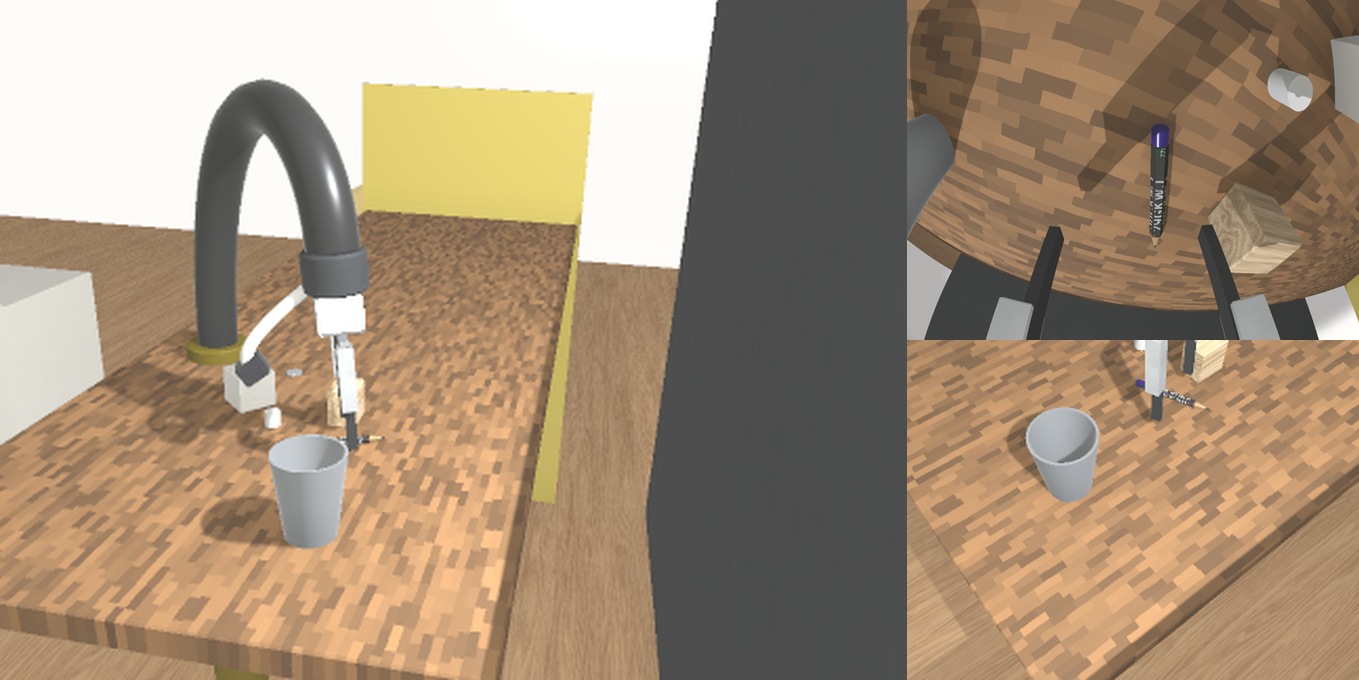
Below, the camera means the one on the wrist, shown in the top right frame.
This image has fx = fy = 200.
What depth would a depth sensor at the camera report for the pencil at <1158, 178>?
4.3 inches
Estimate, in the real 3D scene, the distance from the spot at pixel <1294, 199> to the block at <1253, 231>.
3.2 inches
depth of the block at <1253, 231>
3.6 inches
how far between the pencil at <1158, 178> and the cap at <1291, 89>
3.3 inches
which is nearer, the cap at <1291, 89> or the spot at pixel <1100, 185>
the cap at <1291, 89>
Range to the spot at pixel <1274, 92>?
3.2 inches
